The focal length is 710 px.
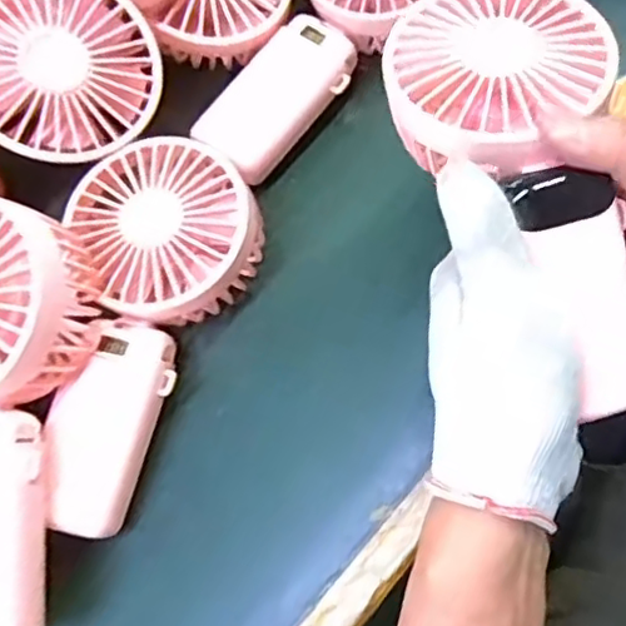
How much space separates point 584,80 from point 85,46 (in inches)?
9.13

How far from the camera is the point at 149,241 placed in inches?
13.79

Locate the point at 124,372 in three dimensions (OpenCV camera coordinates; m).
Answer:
(-0.081, 0.027, 0.350)

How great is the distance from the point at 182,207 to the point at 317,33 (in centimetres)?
12.1

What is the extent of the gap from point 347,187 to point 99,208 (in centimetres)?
12.1

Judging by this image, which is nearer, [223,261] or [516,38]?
[516,38]

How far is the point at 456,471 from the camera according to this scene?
9.11 inches

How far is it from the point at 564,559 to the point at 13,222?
12.32 inches

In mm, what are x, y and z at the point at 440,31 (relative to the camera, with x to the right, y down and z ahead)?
(49, -107, 265)

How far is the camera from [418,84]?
10.20 inches

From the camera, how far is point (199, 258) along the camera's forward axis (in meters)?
0.345

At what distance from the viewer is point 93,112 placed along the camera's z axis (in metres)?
0.366

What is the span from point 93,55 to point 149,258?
9.9 cm

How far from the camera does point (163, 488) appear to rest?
0.360m

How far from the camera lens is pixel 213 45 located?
0.389 meters

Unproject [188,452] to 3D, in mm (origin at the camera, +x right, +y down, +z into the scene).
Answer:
(-55, 67, 363)

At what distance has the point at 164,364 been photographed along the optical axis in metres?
0.352

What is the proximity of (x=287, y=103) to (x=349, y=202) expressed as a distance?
0.199 ft

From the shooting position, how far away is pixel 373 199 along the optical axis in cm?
38.4
